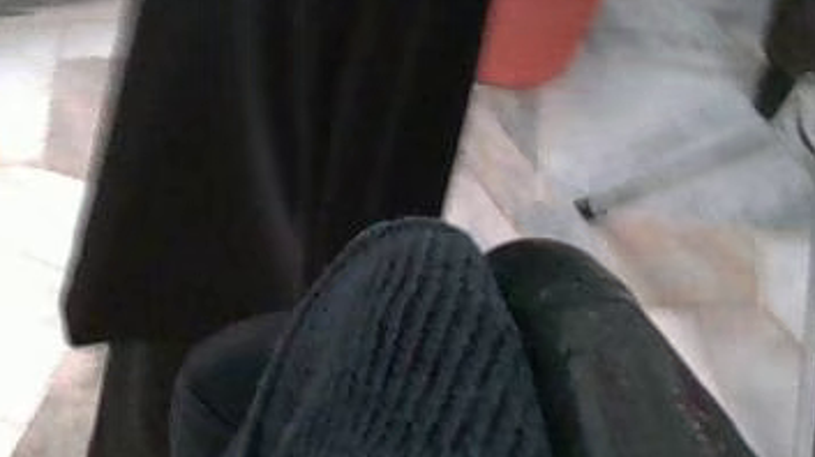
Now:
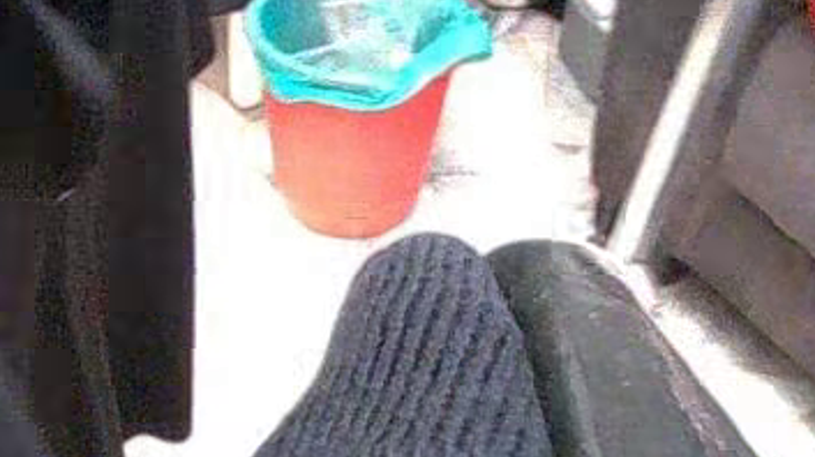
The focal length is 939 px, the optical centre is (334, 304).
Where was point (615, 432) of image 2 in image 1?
on the gripper
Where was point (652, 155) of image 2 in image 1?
out of view
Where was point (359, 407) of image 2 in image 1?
on the gripper
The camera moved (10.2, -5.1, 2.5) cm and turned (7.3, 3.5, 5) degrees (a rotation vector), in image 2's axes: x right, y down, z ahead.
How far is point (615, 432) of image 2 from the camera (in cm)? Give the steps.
In image 1: it moves with the camera, so can't triangulate
Depth by eye ≈ 6.4 cm
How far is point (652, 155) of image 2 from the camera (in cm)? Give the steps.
In image 1: out of view, so can't triangulate
Depth by eye ≈ 62.0 cm
